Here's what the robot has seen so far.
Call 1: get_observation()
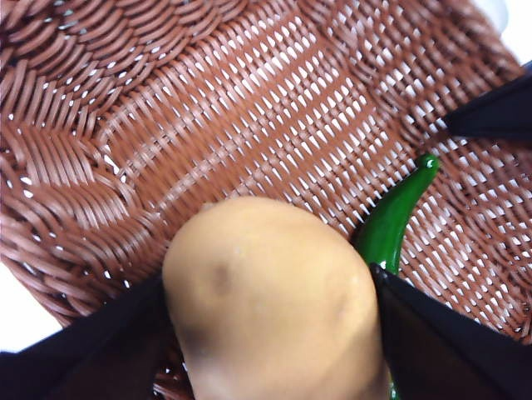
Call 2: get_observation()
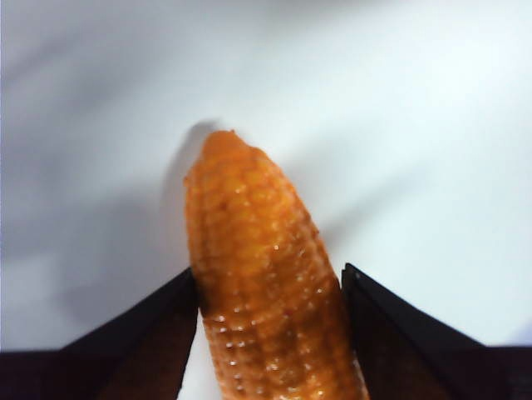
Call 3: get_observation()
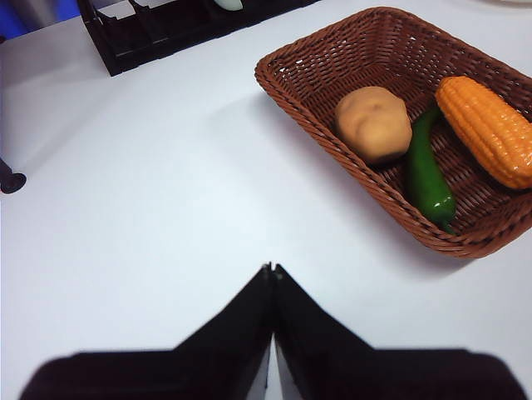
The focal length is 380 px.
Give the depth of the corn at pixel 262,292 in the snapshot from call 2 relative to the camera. About 11.0 cm
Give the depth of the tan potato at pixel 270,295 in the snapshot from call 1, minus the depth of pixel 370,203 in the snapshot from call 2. -6.9 cm
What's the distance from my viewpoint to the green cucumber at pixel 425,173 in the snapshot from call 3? About 32.0 cm
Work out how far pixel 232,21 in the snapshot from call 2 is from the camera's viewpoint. About 13.5 cm
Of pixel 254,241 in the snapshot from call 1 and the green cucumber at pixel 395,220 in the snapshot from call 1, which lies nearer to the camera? Pixel 254,241 in the snapshot from call 1
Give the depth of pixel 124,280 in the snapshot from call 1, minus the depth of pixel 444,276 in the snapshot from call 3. -14.8 cm
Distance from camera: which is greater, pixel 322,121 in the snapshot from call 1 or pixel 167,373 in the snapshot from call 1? Pixel 322,121 in the snapshot from call 1
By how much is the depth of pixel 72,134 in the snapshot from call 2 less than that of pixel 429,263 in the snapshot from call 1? 9.2 cm
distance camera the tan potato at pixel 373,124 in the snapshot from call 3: About 32.1 cm
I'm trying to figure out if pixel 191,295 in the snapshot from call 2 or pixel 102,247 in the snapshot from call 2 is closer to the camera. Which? Pixel 191,295 in the snapshot from call 2
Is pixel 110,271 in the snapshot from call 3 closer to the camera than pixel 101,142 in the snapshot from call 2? No
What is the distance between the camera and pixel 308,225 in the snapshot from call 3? About 35.1 cm
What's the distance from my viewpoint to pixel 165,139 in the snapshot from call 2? About 13.8 cm
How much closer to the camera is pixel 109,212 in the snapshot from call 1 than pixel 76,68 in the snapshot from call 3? 37.5 cm
